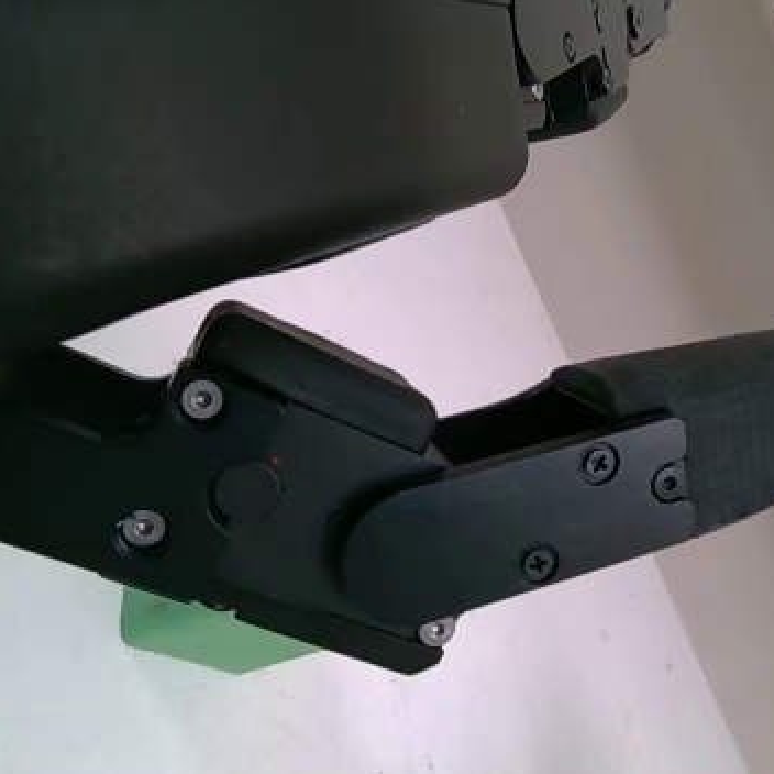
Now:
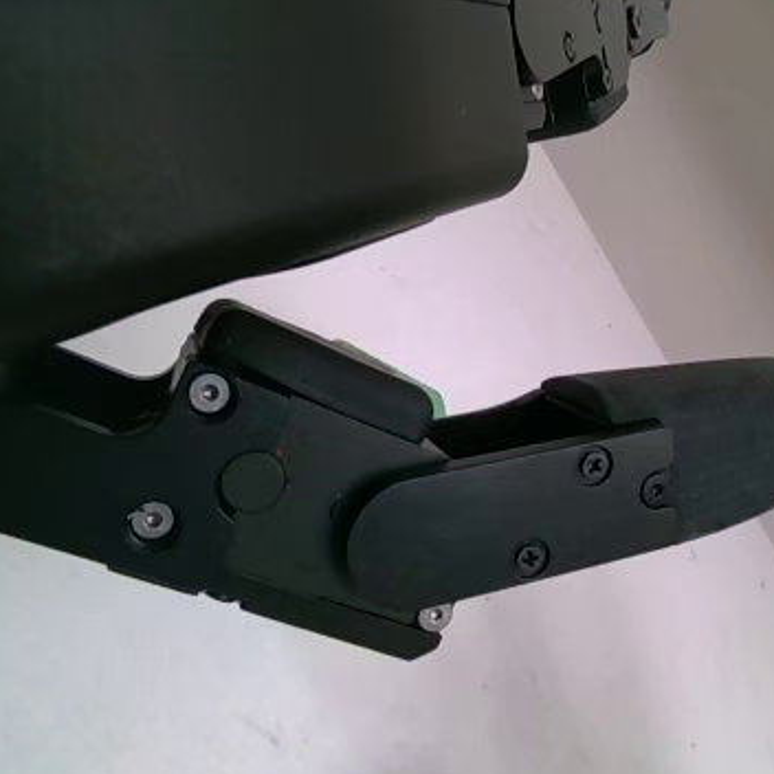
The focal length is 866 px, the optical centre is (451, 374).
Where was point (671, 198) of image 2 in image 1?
[619, 277]
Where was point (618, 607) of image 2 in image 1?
[525, 692]
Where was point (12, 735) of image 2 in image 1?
out of view
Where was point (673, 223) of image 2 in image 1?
[619, 301]
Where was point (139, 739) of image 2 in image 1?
out of view
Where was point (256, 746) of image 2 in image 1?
out of view
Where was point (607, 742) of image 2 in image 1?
out of view
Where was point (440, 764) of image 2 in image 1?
out of view
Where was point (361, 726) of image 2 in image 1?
out of view
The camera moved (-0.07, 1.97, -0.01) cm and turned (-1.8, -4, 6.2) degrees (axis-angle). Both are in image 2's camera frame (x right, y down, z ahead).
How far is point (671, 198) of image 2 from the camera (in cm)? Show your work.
Match in image 1: (619, 277)
Lens distortion: small
With the camera's turn undone = (619, 277) rotated by (1.8, 4, -6.2) degrees = (670, 226)
Disparity in y = 226 - 198 = 28 px
Pixels from centre = 226 - 374 = -148 px
Depth = (focal length * move down - pixels from centre * move ahead) / disparity = (866 * 1.97 - (-148) * (-0.01)) / 28 = (1706.02 - 1.48) / 28 = 1704.54 / 28 = 60.9 cm
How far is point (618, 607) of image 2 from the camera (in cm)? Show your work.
Match in image 1: (525, 692)
Lens distortion: small
With the camera's turn undone = (525, 692) rotated by (1.8, 4, -6.2) degrees = (618, 651)
Disparity in y = 651 - 607 = 44 px
Pixels from centre = 651 - 374 = 277 px
Depth = (focal length * move down - pixels from centre * move ahead) / disparity = (866 * 1.97 - 277 * (-0.01)) / 44 = (1706.02 - (-2.77)) / 44 = 1708.79 / 44 = 38.8 cm
